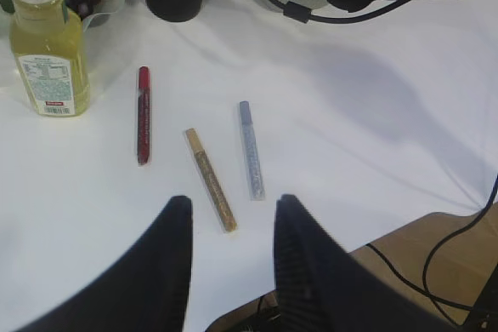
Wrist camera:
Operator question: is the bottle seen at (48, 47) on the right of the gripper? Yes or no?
no
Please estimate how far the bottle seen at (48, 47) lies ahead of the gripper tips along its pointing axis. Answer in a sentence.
The approach depth from the fingertips to the bottle seen at (48, 47) is about 267 mm.
